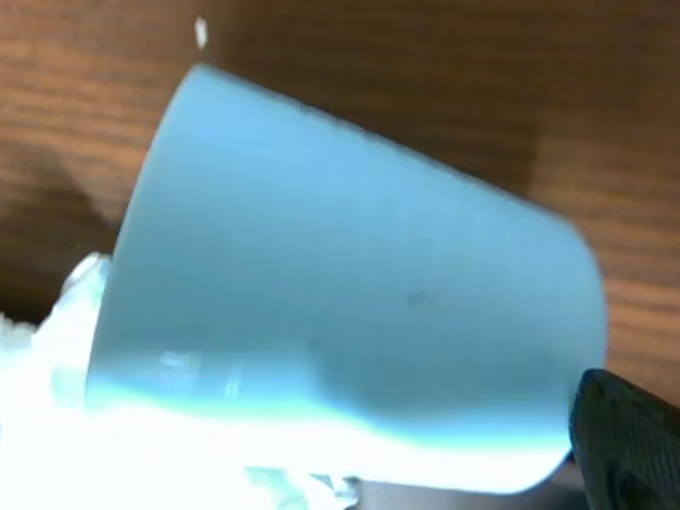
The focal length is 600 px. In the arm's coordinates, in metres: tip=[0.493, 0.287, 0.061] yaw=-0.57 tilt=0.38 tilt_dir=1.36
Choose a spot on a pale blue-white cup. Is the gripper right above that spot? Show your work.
Pale blue-white cup: pixel (351, 322)
Going straight down, the gripper lands at: (269, 425)
Gap right in the picture ≈ 0.013 m
Gap up in the picture ≈ 0.018 m
Picture right, in the arm's axes = (cos(yaw), sin(yaw)) = (cos(-0.57), sin(-0.57)) = (0.842, -0.540)
Picture up, in the arm's axes = (-sin(yaw), cos(yaw)) = (0.540, 0.842)
Move = gap right × picture right + gap up × picture up = 0.013 × (0.842, -0.540) + 0.018 × (0.540, 0.842) = (0.021, 0.008) m
New position = tip + move = (0.493, 0.287) + (0.021, 0.008) = (0.514, 0.295) m
Distance to move = √(0.021² + 0.008²) = 0.022 m
Lined up (within 0.02 m)? 0.022 ≥ 0.02, so no
